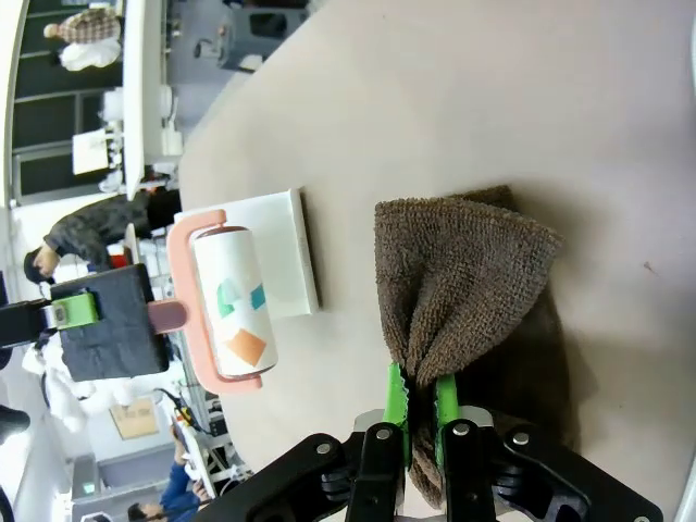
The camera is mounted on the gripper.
Question: is point <468, 89> closer than 400 mm to the camera
Yes or no?
Answer: yes

Question: By how much does the camera's distance to point <112, 150> exceed its distance to the brown terry cloth near <462, 273>? Use a full sentence.
Answer: Along the viewing axis, point <112, 150> lies beyond the brown terry cloth near <462, 273> by 3730 mm.

Question: What's the depth of point <37, 191> in this frame? Use a full sentence.
Answer: As far as I can tell, point <37, 191> is 4321 mm from the camera.

Question: Please report the distance between the lens and the lint roller near <234, 310>. Use a full sentence.
Answer: The camera's distance to the lint roller near <234, 310> comes out to 260 mm.

Question: Between point <622, 473> and point <308, 221>, how much farther out is the latter? Use a full sentence.
Answer: Point <308, 221> is farther from the camera than point <622, 473> by 192 mm.

Question: Let me check the distance from the brown terry cloth near <462, 273> to the lint roller near <234, 310>. Use a full sentence.
Answer: The Euclidean distance from the brown terry cloth near <462, 273> to the lint roller near <234, 310> measures 172 mm.

Question: Is point <559, 485> set back farther from the camera than point <458, 283>? Yes or no?
Answer: no

Question: Find the distance between point <308, 221> and point <622, 473>. Tell me briefly.
Answer: The Euclidean distance from point <308, 221> to point <622, 473> measures 282 mm.

